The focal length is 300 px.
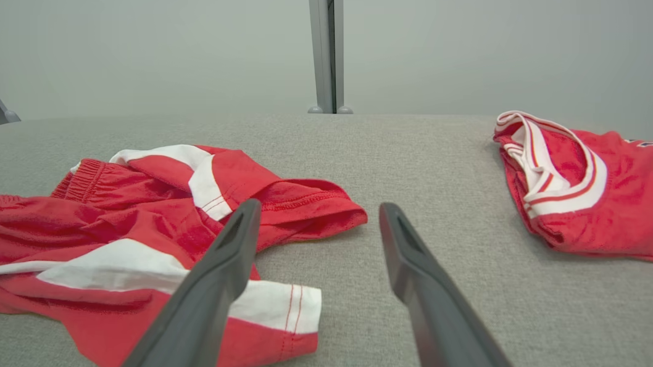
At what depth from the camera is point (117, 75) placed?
75.6 centimetres

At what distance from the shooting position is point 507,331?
17.6 cm

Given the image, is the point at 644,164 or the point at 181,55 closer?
the point at 644,164

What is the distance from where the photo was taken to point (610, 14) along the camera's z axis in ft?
1.72

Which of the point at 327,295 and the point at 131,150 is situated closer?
the point at 327,295

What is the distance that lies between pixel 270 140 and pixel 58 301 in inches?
9.61

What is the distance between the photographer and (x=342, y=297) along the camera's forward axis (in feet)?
0.64

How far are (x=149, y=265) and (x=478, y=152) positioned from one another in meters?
0.32

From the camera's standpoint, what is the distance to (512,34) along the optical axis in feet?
1.87

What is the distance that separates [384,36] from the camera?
0.61m

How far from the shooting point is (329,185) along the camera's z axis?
24.0 centimetres

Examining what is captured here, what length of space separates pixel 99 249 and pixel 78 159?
0.26 metres

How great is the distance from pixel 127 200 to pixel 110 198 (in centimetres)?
1.4

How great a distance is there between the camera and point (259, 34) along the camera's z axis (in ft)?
2.11

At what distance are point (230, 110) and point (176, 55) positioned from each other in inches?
6.65

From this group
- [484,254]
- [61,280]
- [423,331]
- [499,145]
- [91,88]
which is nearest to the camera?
[423,331]

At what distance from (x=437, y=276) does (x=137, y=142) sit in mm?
414

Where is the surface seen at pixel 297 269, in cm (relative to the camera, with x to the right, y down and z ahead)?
(-2.1, 6.1, 21.3)

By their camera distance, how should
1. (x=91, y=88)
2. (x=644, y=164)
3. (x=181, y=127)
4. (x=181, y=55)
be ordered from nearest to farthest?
1. (x=644, y=164)
2. (x=181, y=127)
3. (x=181, y=55)
4. (x=91, y=88)

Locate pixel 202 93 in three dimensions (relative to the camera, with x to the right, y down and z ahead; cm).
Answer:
(-30.9, -22.4, 74.8)

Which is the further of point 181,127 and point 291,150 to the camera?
point 181,127

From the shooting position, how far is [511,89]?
2.069 ft

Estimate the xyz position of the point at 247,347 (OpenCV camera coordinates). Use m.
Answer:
(-0.041, 0.085, 0.152)
